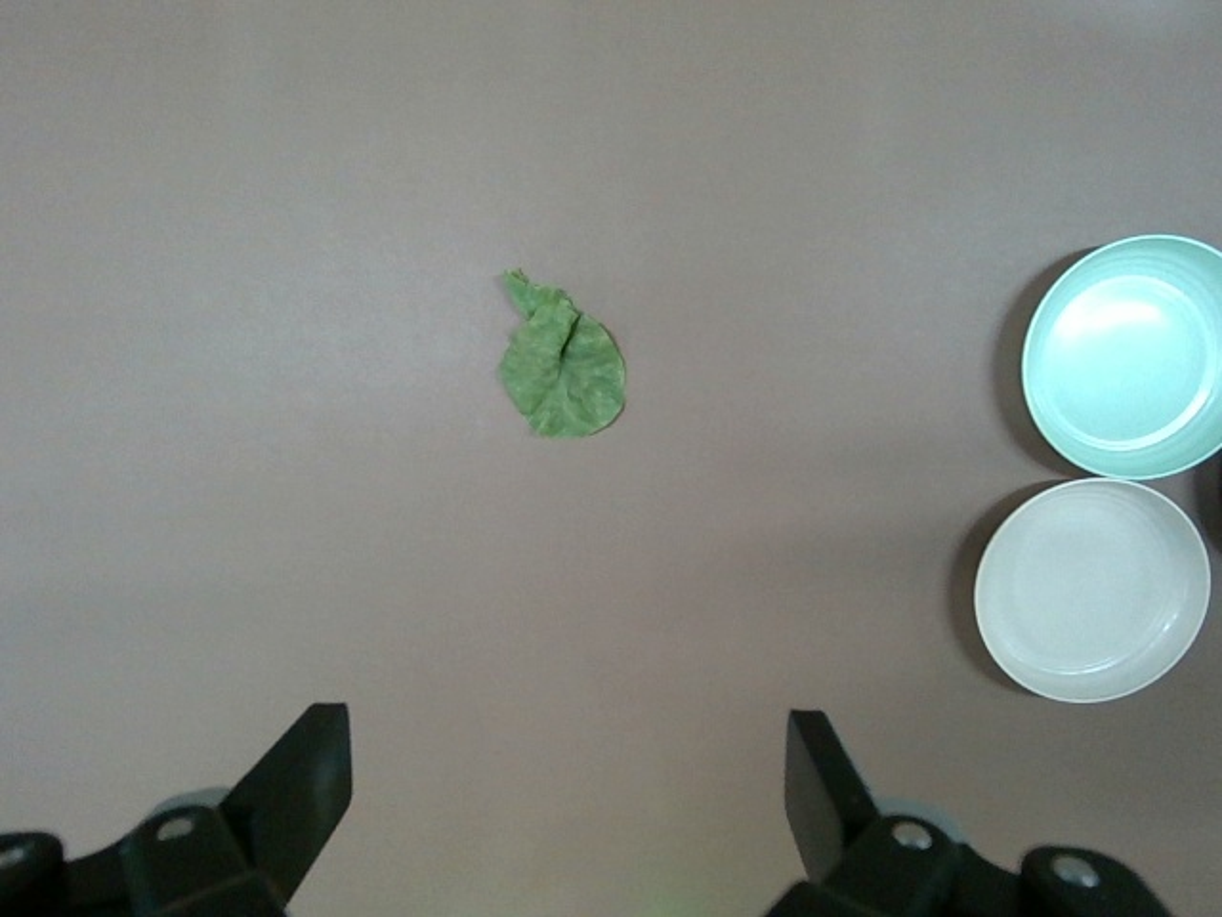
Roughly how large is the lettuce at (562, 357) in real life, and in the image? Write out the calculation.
Actual size ≈ 12.1 cm
Endpoints: (562, 293), (562, 436)
Size in the image = 436 - 293 = 143 px
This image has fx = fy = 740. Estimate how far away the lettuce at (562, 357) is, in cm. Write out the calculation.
Depth = focal length × actual size / size in the image = 740 × 12.1 / 143 = 62.6 cm
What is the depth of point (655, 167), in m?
0.611
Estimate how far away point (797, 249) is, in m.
0.617
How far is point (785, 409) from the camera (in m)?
0.635
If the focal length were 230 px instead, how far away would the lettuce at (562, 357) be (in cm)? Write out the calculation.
Depth = focal length × actual size / size in the image = 230 × 12.1 / 143 = 19.5 cm
